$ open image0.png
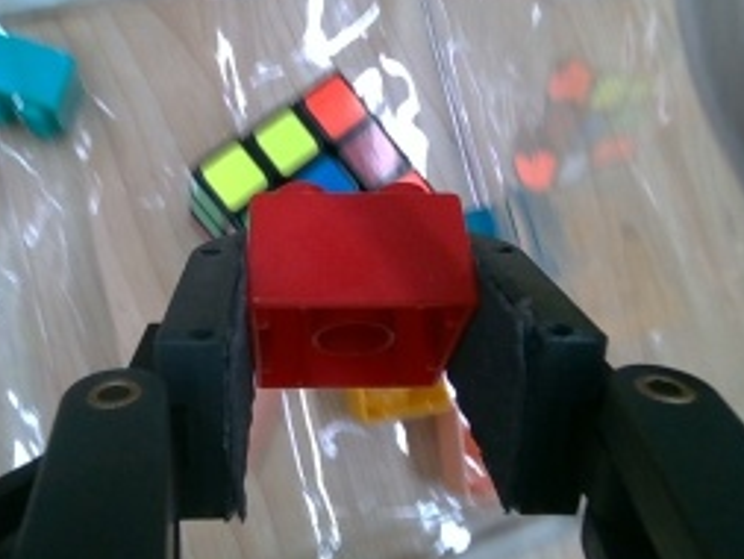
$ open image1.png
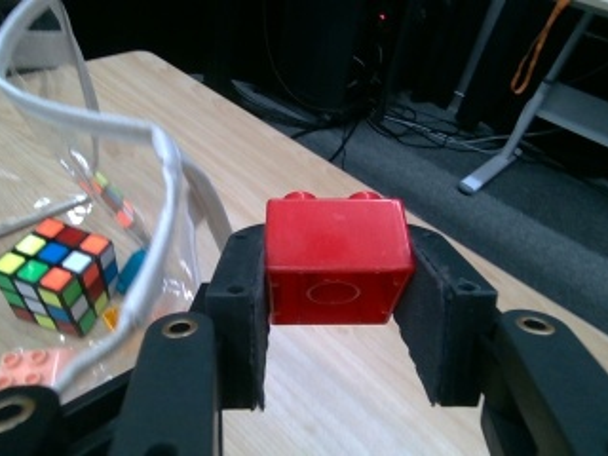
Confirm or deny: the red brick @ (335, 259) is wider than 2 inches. No
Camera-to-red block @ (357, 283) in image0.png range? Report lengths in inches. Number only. 3.4
